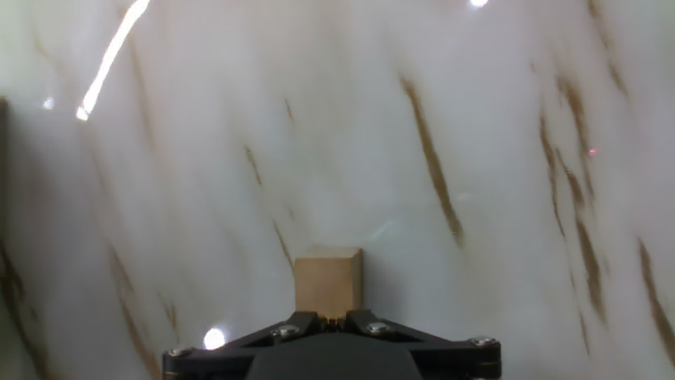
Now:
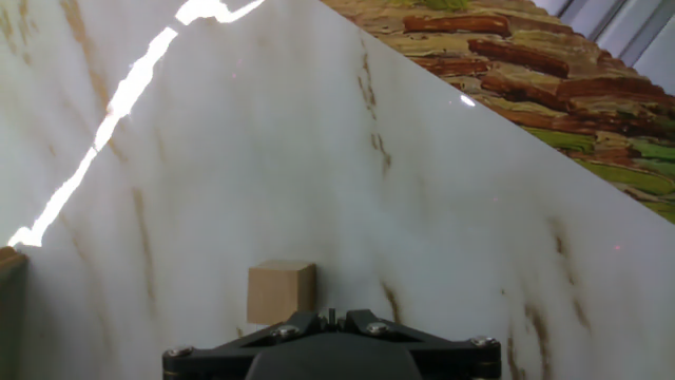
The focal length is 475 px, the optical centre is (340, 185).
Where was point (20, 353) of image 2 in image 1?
[8, 209]
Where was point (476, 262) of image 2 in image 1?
[502, 43]
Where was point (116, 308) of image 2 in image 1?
[111, 146]
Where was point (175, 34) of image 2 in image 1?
out of view
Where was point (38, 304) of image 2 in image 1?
[24, 153]
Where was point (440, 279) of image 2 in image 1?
[464, 67]
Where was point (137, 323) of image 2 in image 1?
[135, 159]
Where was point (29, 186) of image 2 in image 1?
[4, 27]
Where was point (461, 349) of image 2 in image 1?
on the gripper
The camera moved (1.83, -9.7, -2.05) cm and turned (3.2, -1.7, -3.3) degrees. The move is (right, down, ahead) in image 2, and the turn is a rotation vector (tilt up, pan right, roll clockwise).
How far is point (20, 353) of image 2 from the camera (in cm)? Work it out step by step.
Same point in image 1: (8, 209)
Lens distortion: small
Corrected for the turn = (8, 209) rotated by (-3.2, 1.7, 3.3) degrees = (26, 216)
Parallax in y = 216 - 353 = -137 px
Pixels from centre = 216 - 185 = 31 px
Depth = (focal length × move down - pixels from centre × move ahead) / parallax = (475 × (-9.7) - 31 × (-2.05)) / (-137) = (-4607.5 - (-63.55)) / (-137) = -4543.95 / (-137) = 33.2 cm
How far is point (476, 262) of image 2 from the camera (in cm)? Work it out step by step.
Same point in image 1: (502, 43)
Lens distortion: small
Corrected for the turn = (502, 43) rotated by (-3.2, 1.7, 3.3) degrees = (523, 80)
Parallax in y = 80 - 262 = -182 px
Pixels from centre = 80 - 185 = -105 px
Depth = (focal length × move down - pixels from centre × move ahead) / parallax = (475 × (-9.7) - (-105) × (-2.05)) / (-182) = (-4607.5 - 215.25) / (-182) = -4822.75 / (-182) = 26.5 cm
